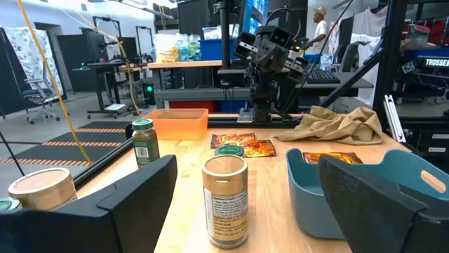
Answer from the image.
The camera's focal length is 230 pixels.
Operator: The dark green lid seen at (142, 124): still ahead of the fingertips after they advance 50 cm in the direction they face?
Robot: No.
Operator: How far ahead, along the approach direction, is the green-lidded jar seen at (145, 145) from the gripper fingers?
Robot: 35.9 cm in the pointing direction.
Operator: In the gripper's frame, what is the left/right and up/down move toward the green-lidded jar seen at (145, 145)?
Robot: The sideways and vertical offset from the gripper's axis to the green-lidded jar seen at (145, 145) is 18.9 cm left and 14.9 cm down.
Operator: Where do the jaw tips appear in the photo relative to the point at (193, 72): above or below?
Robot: In the photo, the jaw tips are below the point at (193, 72).
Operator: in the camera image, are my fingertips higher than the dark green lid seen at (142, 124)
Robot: No.
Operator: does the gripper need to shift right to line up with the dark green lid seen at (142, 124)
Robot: No.
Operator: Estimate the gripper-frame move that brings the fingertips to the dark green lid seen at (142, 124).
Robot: Using the gripper's own axes, the move from the fingertips to the dark green lid seen at (142, 124) is 19.2 cm left, 10.3 cm down and 36.7 cm forward.
